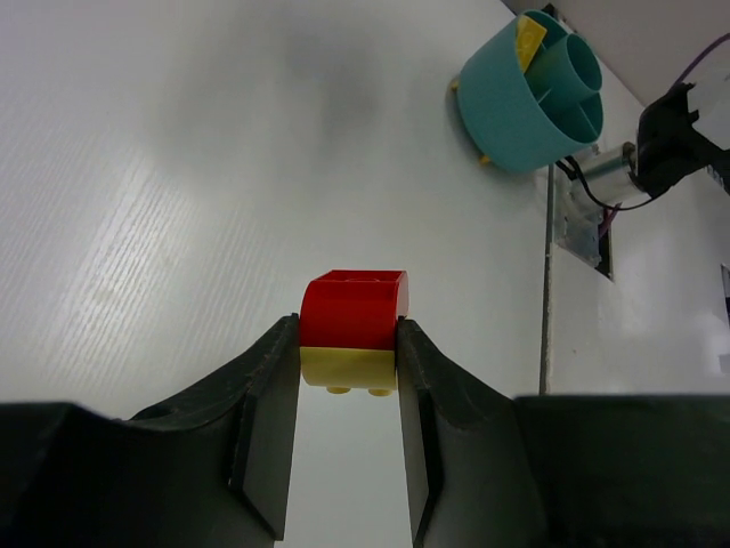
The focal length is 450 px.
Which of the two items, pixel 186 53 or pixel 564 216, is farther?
pixel 564 216

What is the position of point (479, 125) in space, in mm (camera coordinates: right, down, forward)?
(113, -153, 456)

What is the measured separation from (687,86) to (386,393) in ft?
1.624

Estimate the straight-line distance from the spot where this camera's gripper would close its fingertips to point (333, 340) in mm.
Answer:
8

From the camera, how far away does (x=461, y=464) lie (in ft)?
0.169

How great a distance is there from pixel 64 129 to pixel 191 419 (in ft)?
0.898

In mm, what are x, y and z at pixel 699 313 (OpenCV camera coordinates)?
(548, 64, 733)

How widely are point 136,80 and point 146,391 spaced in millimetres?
204

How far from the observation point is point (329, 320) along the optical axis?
0.473ft

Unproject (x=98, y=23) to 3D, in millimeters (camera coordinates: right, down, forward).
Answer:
(-179, -166, 292)

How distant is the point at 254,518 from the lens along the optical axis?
8.6 cm

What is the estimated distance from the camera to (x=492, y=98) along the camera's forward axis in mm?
434

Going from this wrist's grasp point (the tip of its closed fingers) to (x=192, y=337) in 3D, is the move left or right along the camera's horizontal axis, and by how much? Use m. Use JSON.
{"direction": "left", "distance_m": 0.104}

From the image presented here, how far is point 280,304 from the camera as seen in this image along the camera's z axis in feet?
1.045

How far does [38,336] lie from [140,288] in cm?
5.6

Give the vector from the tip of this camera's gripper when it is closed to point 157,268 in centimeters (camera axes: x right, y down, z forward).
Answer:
(-12.5, -2.2, 12.8)

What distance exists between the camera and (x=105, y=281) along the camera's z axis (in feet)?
0.851

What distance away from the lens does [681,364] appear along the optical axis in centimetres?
64.9

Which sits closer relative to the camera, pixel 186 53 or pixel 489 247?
pixel 186 53

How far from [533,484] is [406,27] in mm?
521

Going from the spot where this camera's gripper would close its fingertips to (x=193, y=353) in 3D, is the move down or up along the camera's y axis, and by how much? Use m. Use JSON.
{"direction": "down", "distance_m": 0.031}

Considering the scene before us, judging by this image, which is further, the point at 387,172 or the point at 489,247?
the point at 489,247

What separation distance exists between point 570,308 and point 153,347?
44.3 centimetres

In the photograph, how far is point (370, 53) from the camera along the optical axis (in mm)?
434

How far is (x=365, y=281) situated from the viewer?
15.5cm

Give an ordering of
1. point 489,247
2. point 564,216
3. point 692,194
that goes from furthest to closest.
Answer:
point 692,194
point 564,216
point 489,247

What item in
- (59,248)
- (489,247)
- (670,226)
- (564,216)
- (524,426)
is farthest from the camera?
(670,226)
